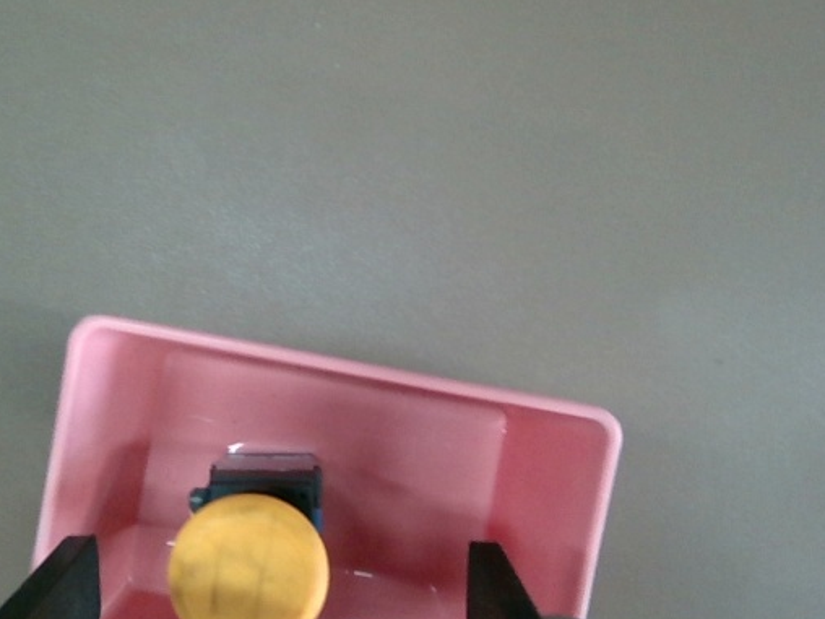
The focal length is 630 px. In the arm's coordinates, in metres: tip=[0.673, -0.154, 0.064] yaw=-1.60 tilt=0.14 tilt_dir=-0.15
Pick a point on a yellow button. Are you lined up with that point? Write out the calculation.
Yellow button: pixel (247, 574)
Spot straight below the gripper: (289, 556)
Offset right in the image ≈ -0.009 m
Offset up in the image ≈ 0.001 m
Image right, in the arm's axes = (cos(yaw), sin(yaw)) = (cos(-1.60), sin(-1.60)) = (-0.029, -1.000)
Image up, in the arm's axes = (-sin(yaw), cos(yaw)) = (1.000, -0.029)
Move = offset right × image right + offset up × image up = -0.009 × (-0.029, -1.000) + 0.001 × (1.000, -0.029) = (0.001, 0.009) m
Target = tip + move = (0.673, -0.154) + (0.001, 0.009) = (0.674, -0.145) m
Length of the move = √(0.001² + 0.009²) = 0.009 m
Lined up (within 0.02 m)? 0.009 < 0.02, so yes
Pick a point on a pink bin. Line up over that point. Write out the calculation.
Pink bin: pixel (570, 489)
Spot straight below the gripper: (289, 556)
Offset right in the image ≈ 0.080 m
Offset up in the image ≈ 0.012 m
Image right, in the arm's axes = (cos(yaw), sin(yaw)) = (cos(-1.60), sin(-1.60)) = (-0.029, -1.000)
Image up, in the arm's axes = (-sin(yaw), cos(yaw)) = (1.000, -0.029)
Move = offset right × image right + offset up × image up = 0.080 × (-0.029, -1.000) + 0.012 × (1.000, -0.029) = (0.010, -0.080) m
Target = tip + move = (0.673, -0.154) + (0.010, -0.080) = (0.683, -0.234) m
Length of the move = √(0.010² + (-0.080)²) = 0.081 m
Lined up to begin with (within 0.02 m)? 0.081 ≥ 0.02, so no
